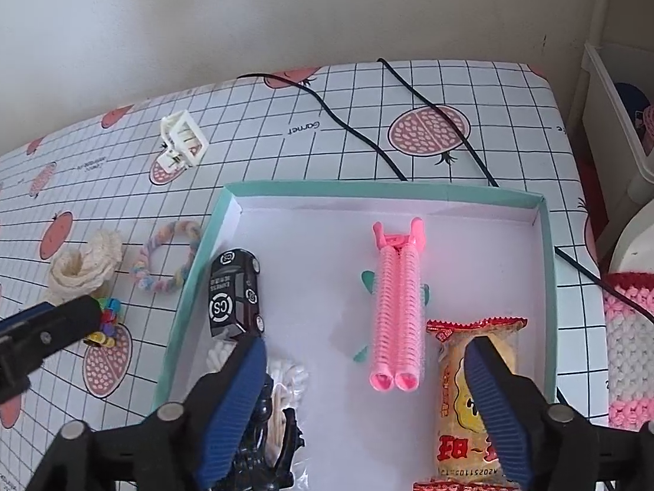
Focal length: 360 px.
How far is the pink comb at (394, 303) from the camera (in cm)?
18.0
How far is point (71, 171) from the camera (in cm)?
39.0
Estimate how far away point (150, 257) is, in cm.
28.4
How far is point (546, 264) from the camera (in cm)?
19.7
